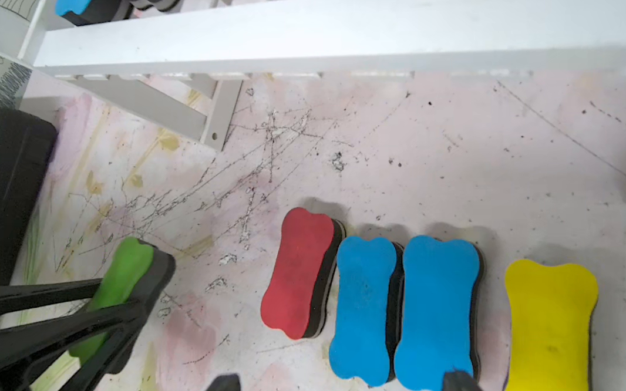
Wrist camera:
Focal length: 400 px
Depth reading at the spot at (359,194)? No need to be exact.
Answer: 26 cm
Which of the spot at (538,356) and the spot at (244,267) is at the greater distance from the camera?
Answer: the spot at (244,267)
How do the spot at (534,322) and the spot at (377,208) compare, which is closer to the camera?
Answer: the spot at (534,322)
